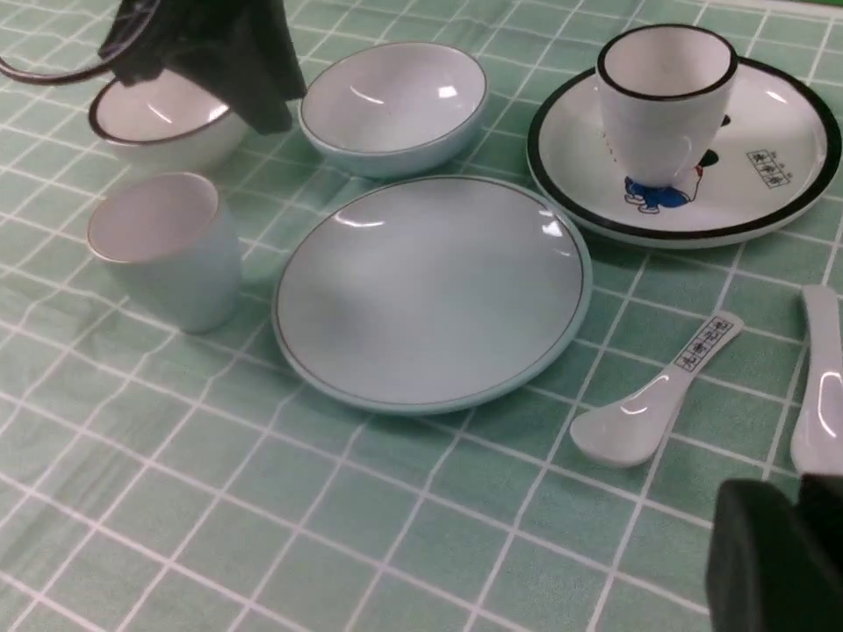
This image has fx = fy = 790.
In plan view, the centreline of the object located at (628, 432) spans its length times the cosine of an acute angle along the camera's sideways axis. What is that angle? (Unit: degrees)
39
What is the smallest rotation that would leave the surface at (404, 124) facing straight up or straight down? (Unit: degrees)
11
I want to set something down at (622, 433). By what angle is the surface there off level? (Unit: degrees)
20
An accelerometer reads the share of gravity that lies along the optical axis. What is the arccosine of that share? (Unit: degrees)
42
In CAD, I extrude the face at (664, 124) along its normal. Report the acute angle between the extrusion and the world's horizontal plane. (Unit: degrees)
12
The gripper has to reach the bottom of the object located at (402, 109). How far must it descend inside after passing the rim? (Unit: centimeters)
3.8
